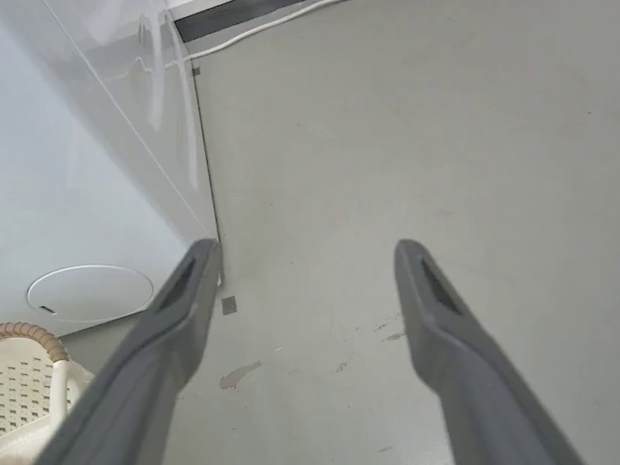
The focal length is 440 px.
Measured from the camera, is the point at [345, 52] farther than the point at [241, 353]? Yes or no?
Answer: yes
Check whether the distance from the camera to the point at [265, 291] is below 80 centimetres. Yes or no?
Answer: yes
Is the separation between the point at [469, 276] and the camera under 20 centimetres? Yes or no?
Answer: no
